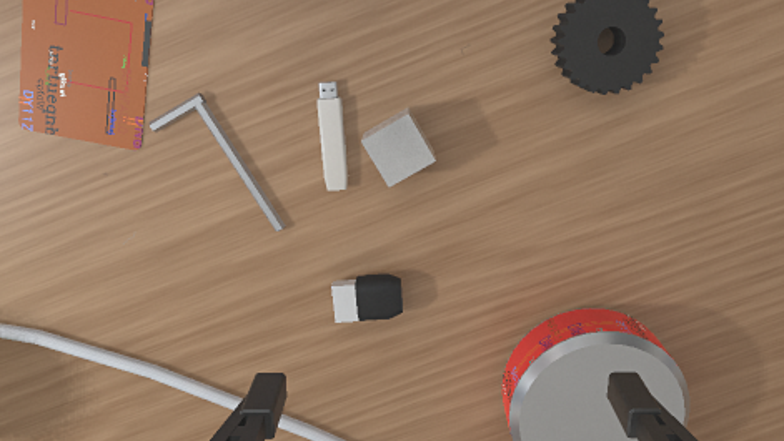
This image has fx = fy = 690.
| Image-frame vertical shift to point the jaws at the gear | up |
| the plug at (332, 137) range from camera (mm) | 308 |
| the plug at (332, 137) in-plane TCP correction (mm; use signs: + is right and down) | -43, -31 |
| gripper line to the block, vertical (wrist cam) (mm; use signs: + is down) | -30 |
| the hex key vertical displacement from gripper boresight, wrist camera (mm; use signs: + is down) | -27 |
